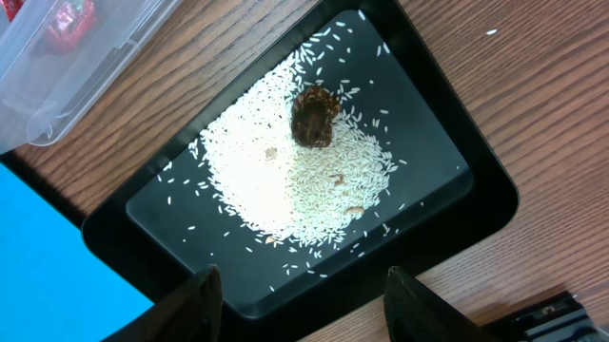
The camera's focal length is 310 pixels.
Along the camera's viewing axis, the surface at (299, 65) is 21.0 centimetres out.
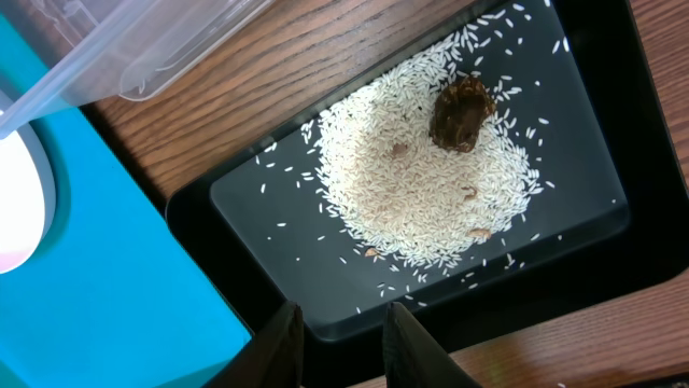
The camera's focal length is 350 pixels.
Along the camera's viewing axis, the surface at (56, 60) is 22.6 centimetres out.
